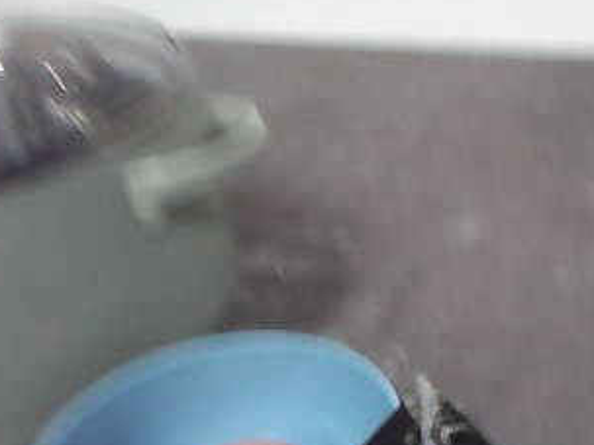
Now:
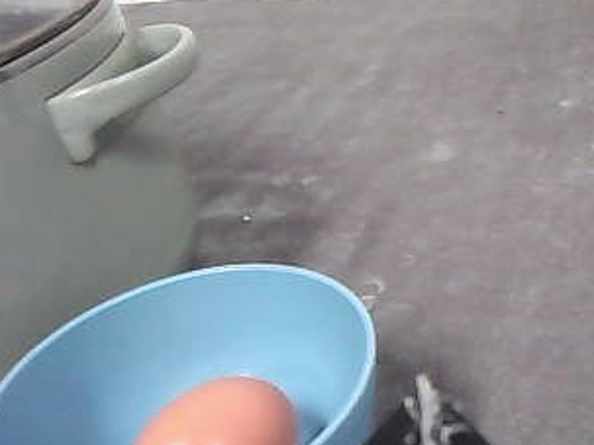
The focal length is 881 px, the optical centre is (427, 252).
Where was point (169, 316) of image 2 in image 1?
[208, 374]
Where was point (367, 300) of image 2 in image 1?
[389, 369]
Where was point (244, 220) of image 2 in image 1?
[275, 271]
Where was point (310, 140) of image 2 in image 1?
[344, 198]
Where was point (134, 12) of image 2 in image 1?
[182, 46]
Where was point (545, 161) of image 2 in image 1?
[568, 247]
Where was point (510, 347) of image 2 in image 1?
[522, 433]
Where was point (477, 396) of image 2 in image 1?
out of view
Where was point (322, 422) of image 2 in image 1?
out of view
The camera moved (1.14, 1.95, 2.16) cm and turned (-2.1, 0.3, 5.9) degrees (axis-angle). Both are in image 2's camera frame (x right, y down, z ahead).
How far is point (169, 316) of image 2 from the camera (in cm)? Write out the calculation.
In image 1: (208, 374)
Lens distortion: small
Without the rotation = (208, 374) rotated by (2.1, -0.3, -5.9) degrees = (216, 363)
Shift in x = 216 - 169 = 47 px
Pixels from centre = 216 - 427 = -211 px
Depth = (focal length * move right - pixels from centre * move ahead) / shift = (881 * 1.14 - (-211) * 2.16) / 47 = (1004.34 - (-455.76)) / 47 = 1460.1 / 47 = 31.1 cm
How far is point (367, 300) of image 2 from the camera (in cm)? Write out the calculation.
In image 1: (389, 369)
Lens distortion: small
Without the rotation = (389, 369) rotated by (2.1, -0.3, -5.9) degrees = (395, 340)
Shift in y = 340 - 300 = 40 px
Pixels from centre = 340 - 252 = 88 px
Depth = (focal length * move down - pixels from centre * move ahead) / shift = (881 * 1.95 - 88 * 2.16) / 40 = (1717.95 - 190.08) / 40 = 1527.87 / 40 = 38.2 cm
